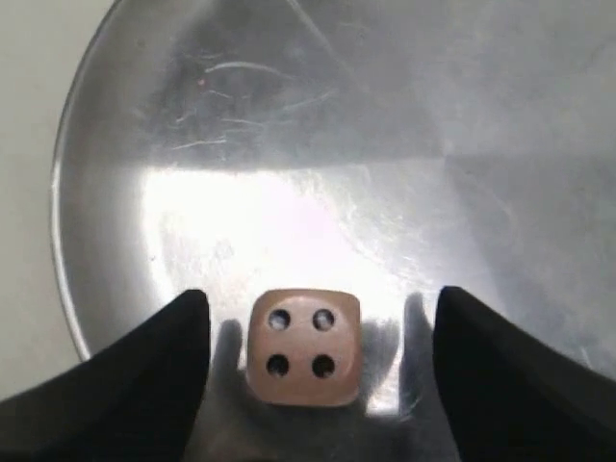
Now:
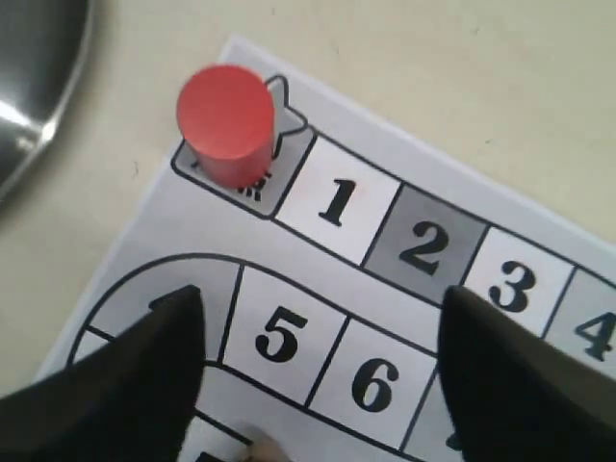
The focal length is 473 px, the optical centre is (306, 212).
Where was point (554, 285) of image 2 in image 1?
out of view
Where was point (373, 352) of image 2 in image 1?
moved
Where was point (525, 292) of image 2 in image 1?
out of view
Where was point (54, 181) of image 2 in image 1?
out of view
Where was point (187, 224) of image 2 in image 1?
out of view
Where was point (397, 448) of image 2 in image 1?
on the gripper
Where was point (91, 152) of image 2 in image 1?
out of view
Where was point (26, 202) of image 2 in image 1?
out of view
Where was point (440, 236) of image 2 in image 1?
out of view
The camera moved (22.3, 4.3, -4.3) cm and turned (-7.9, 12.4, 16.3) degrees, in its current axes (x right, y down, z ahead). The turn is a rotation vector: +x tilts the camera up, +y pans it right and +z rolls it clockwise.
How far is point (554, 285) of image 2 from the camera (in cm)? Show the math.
Same point in image 1: out of view, so can't triangulate
Depth by eye ≈ 23.0 cm
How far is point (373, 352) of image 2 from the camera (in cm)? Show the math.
Same point in image 1: it moved, so can't triangulate
Depth by eye ≈ 8.4 cm
